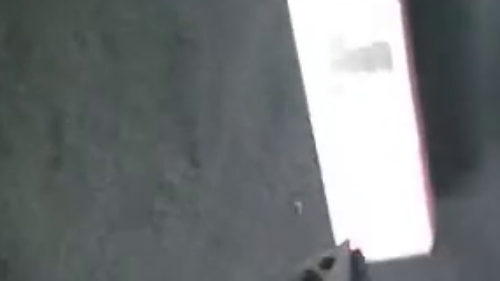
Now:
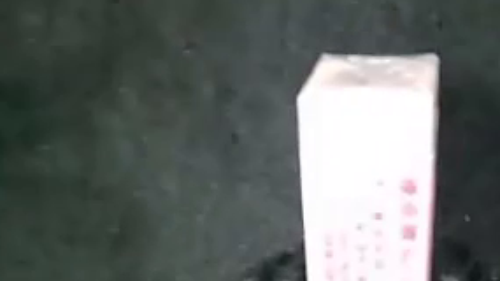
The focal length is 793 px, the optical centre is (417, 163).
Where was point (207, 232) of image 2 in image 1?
[69, 252]
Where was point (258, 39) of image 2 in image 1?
[64, 66]
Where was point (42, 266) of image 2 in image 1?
out of view
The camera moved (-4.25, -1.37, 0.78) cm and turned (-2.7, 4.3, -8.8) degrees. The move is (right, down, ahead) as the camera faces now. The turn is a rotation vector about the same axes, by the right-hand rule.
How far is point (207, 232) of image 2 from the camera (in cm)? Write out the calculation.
In image 1: (69, 252)
Lens distortion: small
Without the rotation = (69, 252) rotated by (2.7, -4.3, 8.8) degrees = (-10, 156)
Disparity in x = -10 - 207 = -217 px
Pixels from centre = -10 - 417 = -427 px
Depth = (focal length · move right - pixels from centre · move ahead) / disparity = (793 · (-4.25) - (-427) · 0.78) / (-217) = (-3370.25 - (-333.06)) / (-217) = -3037.19 / (-217) = 14.0 cm
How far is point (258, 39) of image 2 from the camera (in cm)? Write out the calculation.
In image 1: (64, 66)
Lens distortion: small
Without the rotation = (64, 66) rotated by (2.7, -4.3, 8.8) degrees = (10, -37)
Disparity in x = 10 - 258 = -248 px
Pixels from centre = 10 - 417 = -407 px
Depth = (focal length · move right - pixels from centre · move ahead) / disparity = (793 · (-4.25) - (-407) · 0.78) / (-248) = (-3370.25 - (-317.46)) / (-248) = -3052.79 / (-248) = 12.3 cm
